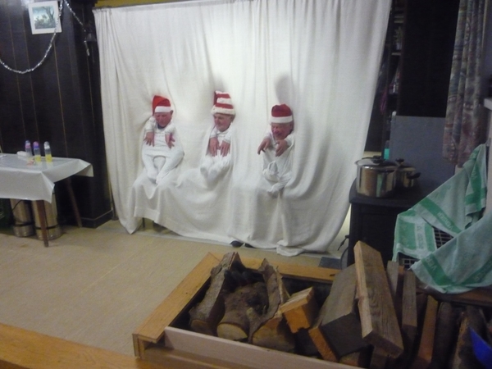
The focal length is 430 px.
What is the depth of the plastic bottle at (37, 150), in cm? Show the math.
Opposite edges: (35, 141), (38, 162)
True span ≈ 21.8 cm
Apparent span = √((38 − 35)² + (162 − 141)²) = 21 px
Distance from the camera = focal length × true span / apparent span = 430 × 21.8 / 21 = 446.4 cm
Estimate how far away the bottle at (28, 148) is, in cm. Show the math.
Opposite edges: (26, 140), (29, 158)
True span ≈ 18.6 cm
Apparent span = √((29 − 26)² + (158 − 140)²) = 18 px
Distance from the camera = focal length × true span / apparent span = 430 × 18.6 / 18 = 444.3 cm
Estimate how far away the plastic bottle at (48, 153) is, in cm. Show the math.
Opposite edges: (45, 141), (49, 162)
True span ≈ 21.1 cm
Apparent span = √((49 − 45)² + (162 − 141)²) = 21 px
Distance from the camera = focal length × true span / apparent span = 430 × 21.1 / 21 = 432.0 cm
